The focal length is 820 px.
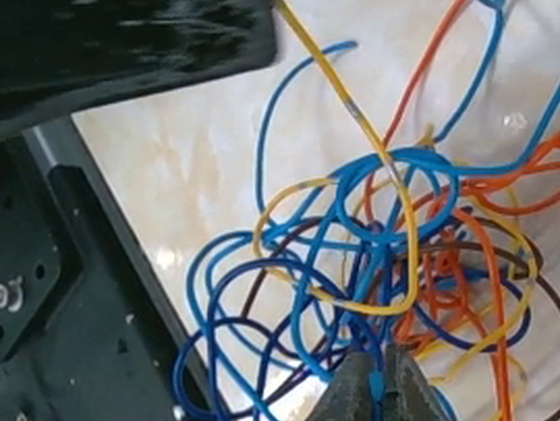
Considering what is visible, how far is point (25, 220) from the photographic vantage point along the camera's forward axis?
36.3 cm

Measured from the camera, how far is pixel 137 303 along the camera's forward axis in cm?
32.4

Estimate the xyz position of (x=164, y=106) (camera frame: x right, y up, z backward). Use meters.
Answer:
(-0.042, 0.039, -0.321)

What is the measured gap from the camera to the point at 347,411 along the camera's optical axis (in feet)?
0.36

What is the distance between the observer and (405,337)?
226 millimetres

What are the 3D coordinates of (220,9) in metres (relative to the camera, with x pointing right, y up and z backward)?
(-0.007, 0.025, -0.107)

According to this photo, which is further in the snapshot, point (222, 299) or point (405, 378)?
point (222, 299)

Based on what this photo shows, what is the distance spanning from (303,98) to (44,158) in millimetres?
149

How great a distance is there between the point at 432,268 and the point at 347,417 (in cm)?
11.7

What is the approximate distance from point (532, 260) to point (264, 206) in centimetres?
10.2

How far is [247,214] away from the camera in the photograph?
0.938ft

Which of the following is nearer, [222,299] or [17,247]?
[222,299]

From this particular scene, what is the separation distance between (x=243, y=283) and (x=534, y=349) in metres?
0.11

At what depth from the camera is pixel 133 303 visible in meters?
0.33

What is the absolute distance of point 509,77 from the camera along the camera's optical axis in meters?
0.22

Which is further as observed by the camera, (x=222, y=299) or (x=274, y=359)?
(x=222, y=299)

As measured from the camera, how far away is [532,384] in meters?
0.21

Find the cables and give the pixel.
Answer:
(399,251)
